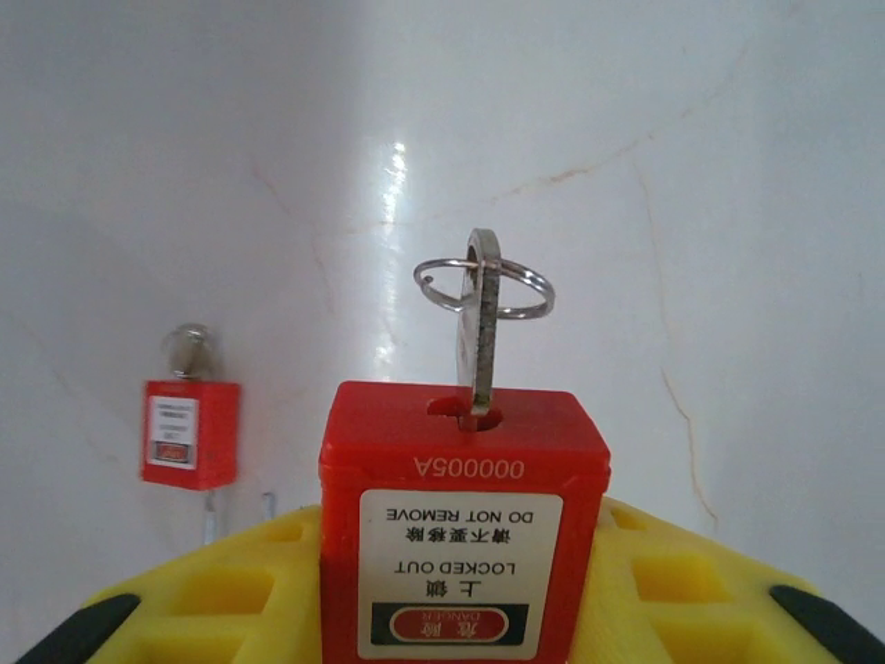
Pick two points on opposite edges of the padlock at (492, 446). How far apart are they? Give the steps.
Physical size ≈ 3.7 cm
Edges: (322, 446), (604, 446)
Apparent size = 604 - 322 = 282 px
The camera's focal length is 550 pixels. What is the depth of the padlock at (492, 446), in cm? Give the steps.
Distance = focal length × physical size / apparent size = 550 × 3.7 / 282 = 7.2 cm
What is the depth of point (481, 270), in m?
0.07
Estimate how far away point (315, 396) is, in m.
0.23
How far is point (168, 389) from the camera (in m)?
0.24
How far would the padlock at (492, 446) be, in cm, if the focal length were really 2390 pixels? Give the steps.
Distance = focal length × physical size / apparent size = 2390 × 3.7 / 282 = 31.4 cm
